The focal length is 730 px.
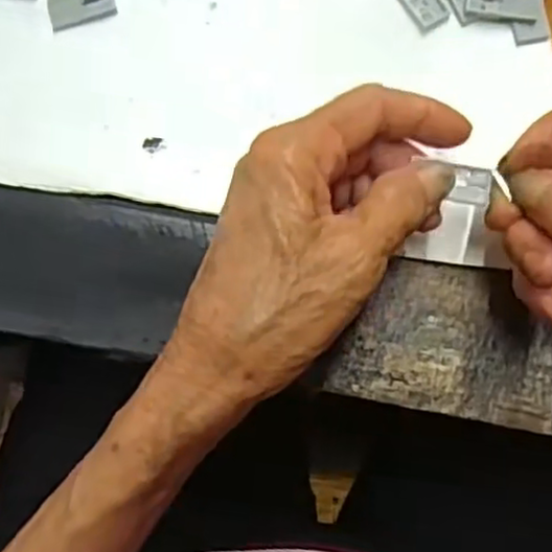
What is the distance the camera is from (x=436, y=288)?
295 millimetres

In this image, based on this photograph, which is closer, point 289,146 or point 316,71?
point 289,146

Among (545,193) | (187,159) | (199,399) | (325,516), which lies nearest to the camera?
(199,399)

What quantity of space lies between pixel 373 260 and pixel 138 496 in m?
0.100

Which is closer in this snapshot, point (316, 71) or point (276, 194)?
point (276, 194)

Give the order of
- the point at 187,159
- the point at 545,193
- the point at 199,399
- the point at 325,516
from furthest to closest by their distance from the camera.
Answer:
the point at 325,516 > the point at 187,159 > the point at 545,193 > the point at 199,399

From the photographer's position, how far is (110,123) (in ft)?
0.960

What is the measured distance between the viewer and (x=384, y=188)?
0.235 meters

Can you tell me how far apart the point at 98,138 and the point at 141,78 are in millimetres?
31

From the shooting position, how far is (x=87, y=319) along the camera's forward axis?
0.279 m

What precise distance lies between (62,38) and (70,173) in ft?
0.203

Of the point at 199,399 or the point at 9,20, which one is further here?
the point at 9,20

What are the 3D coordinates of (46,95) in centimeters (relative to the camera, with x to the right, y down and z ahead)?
(-9.4, -7.4, 29.2)

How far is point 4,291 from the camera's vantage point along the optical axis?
27.3cm

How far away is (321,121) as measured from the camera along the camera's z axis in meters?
0.227

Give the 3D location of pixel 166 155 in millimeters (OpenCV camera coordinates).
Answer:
(-44, -49, 292)

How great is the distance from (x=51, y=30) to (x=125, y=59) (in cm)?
3.4

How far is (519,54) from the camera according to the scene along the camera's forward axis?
298mm

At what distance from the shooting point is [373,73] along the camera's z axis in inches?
11.89

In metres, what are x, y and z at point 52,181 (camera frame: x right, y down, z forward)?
(-0.087, -0.037, 0.278)

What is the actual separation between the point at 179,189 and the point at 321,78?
2.99 inches

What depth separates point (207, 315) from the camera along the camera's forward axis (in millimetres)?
214

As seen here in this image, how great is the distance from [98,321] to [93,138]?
0.243 feet
